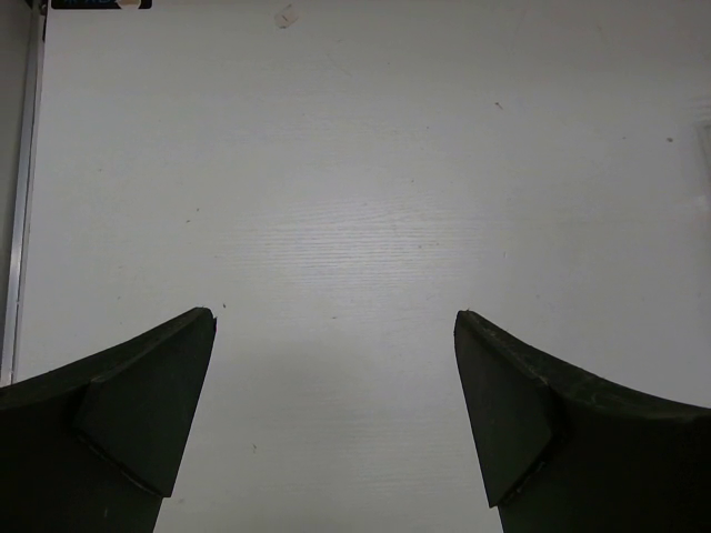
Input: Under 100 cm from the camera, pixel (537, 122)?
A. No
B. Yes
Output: B.
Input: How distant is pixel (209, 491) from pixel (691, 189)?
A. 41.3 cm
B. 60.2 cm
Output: B.
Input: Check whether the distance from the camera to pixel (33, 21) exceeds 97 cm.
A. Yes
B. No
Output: B.
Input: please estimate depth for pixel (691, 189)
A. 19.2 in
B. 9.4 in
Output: A.
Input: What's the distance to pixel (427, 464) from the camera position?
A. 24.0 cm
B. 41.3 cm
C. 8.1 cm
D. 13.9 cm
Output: B.
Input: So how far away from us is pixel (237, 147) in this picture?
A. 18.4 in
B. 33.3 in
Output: A.
